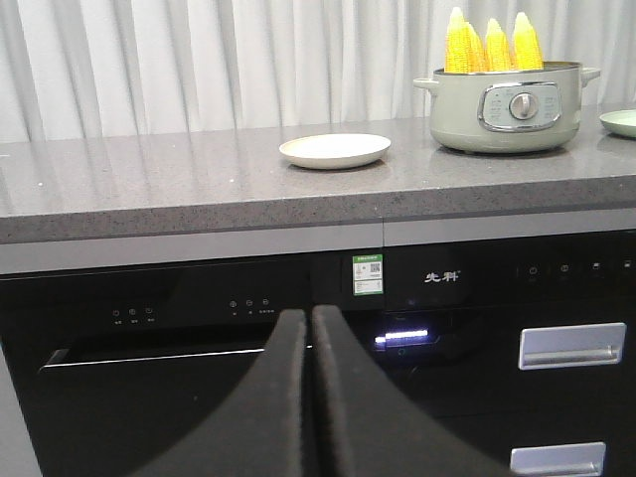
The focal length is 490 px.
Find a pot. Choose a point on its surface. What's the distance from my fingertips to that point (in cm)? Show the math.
Where the fingertips would meet: at (306, 341), depth ≈ 12.0 cm
Pot: at (493, 111), depth ≈ 76.7 cm
Ahead = object depth - fingertip depth = 76.7 - 12.0 = 64.7 cm
Right of the fingertips ≈ 29.1 cm
Down from the fingertips ≈ -19.6 cm
Straight-line distance = sqrt(ahead^2 + right^2 + down^2) = sqrt(64.7^2 + 29.1^2 + (-19.6)^2) = 73.6 cm
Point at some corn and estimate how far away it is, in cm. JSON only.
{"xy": [529, 59], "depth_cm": 88.0}
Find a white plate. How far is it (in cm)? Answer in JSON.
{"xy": [617, 121], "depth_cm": 87.4}
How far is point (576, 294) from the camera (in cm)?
75.6
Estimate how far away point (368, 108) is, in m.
1.28
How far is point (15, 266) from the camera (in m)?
0.71
